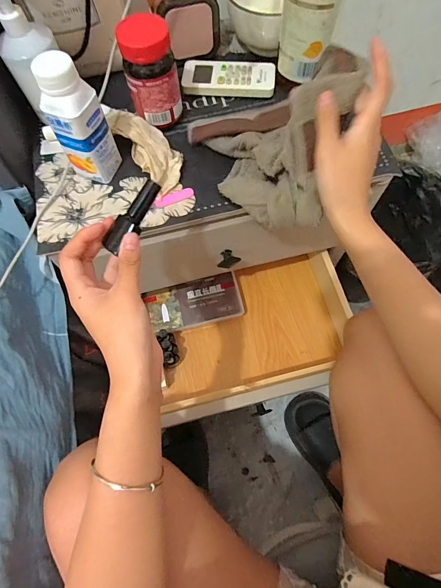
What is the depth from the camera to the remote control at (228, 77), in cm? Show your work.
Edges: (181, 77), (275, 81)
True size parallel to the image plane ≈ 13.4 cm
Apparent size = √((275 - 181)² + (81 - 77)²) = 94 px
Focal length ≈ 340 px
Depth = focal length × true size / apparent size = 340 × 13.4 / 94 = 48.5 cm
